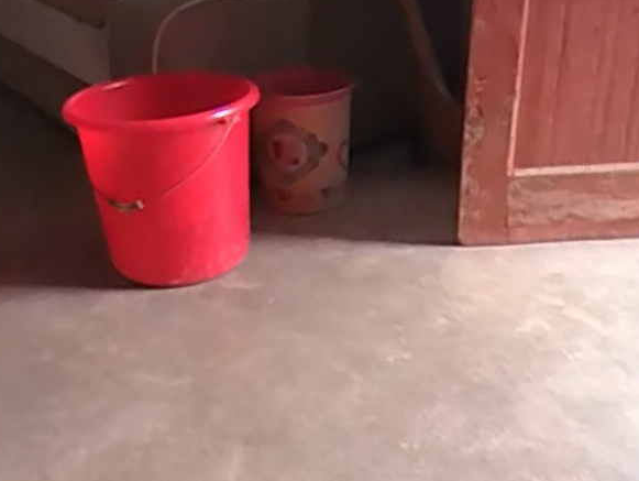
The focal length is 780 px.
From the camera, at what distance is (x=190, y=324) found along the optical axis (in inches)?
55.17

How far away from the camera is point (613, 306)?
1.402m

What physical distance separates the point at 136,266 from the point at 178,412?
40.8cm

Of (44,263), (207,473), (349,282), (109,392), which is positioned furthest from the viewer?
(44,263)

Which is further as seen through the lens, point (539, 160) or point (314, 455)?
point (539, 160)

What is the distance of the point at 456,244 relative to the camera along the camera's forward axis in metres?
1.640

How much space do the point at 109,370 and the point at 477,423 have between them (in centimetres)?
59.7

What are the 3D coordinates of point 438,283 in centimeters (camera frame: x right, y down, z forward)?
(22.7, 8.2, 150.0)

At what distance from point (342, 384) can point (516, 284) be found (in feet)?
1.476

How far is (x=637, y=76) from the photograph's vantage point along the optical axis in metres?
1.524

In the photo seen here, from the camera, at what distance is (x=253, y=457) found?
108.6 centimetres

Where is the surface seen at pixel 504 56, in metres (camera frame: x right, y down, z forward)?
(0.349, -0.347, 1.475)

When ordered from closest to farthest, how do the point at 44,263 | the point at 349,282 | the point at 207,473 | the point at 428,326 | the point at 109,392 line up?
the point at 207,473
the point at 109,392
the point at 428,326
the point at 349,282
the point at 44,263

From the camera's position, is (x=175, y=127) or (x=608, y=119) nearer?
(x=175, y=127)

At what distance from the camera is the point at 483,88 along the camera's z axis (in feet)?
4.917

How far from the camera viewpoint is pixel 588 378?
4.006 feet

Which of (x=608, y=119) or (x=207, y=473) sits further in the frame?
(x=608, y=119)

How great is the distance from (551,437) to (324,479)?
32.6 centimetres

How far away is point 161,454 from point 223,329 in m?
0.324

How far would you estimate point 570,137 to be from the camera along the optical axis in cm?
156.6

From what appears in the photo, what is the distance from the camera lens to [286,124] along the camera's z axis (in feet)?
5.684

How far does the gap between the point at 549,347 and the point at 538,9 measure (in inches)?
24.40

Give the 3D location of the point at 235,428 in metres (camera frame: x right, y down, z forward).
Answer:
(-0.122, 0.274, 1.138)
